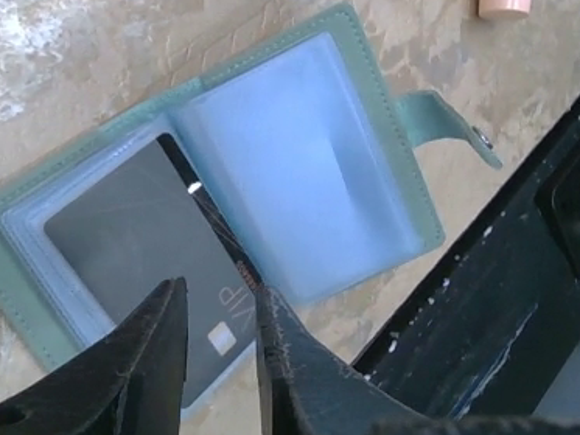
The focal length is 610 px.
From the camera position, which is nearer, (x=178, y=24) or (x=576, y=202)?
(x=178, y=24)

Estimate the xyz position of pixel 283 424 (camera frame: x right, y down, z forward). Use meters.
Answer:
(-0.001, 0.027, 0.079)

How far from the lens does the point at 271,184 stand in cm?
22.1

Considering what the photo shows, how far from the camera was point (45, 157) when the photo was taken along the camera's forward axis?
0.641ft

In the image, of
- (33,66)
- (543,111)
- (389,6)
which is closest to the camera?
(33,66)

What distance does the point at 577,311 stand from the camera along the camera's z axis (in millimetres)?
389

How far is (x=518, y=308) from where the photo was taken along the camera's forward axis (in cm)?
35.3

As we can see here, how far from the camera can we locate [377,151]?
0.737 feet

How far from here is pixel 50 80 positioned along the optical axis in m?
0.194

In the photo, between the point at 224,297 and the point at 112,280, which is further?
the point at 224,297

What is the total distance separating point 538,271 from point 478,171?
0.077 meters

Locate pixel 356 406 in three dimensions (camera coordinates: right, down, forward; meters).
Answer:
(0.008, 0.024, 0.077)

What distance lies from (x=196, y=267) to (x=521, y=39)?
0.246m

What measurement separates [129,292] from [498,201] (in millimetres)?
228

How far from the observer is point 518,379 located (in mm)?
354

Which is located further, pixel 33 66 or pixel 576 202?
pixel 576 202

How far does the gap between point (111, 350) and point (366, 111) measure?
5.80 inches

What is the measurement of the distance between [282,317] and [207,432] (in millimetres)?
143

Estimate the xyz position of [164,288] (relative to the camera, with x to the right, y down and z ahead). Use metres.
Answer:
(-0.029, 0.016, 0.137)

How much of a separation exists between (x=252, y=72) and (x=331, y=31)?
3.1 centimetres

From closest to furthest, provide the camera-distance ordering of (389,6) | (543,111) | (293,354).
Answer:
(293,354)
(389,6)
(543,111)

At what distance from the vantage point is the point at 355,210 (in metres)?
0.231

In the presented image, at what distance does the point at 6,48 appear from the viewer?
7.29 inches
